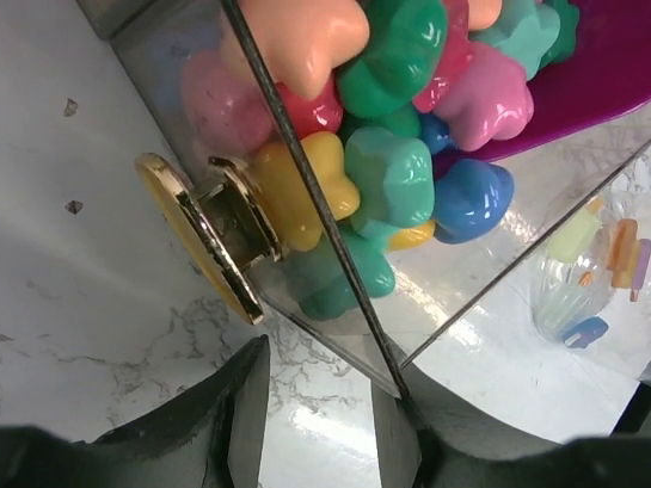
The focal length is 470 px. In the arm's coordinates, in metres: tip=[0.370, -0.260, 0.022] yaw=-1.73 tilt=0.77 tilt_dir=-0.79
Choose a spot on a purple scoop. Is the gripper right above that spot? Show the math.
Purple scoop: pixel (636, 44)
Where the gripper would land: (299, 333)
Gap right in the picture ≈ 0.088 m
Gap up in the picture ≈ 0.090 m
Picture right, in the arm's axes = (cos(yaw), sin(yaw)) = (cos(-1.73), sin(-1.73)) = (-0.159, -0.987)
Picture up, in the arm's axes = (-sin(yaw), cos(yaw)) = (0.987, -0.159)
Move = gap right · picture right + gap up · picture up = 0.088 · (-0.159, -0.987) + 0.090 · (0.987, -0.159) = (0.075, -0.101) m
New position = tip + move = (0.370, -0.260) + (0.075, -0.101) = (0.445, -0.361) m
Distance to move = √(0.075² + (-0.101)²) = 0.126 m
Lined up (within 0.02 m)? 0.126 ≥ 0.02, so no
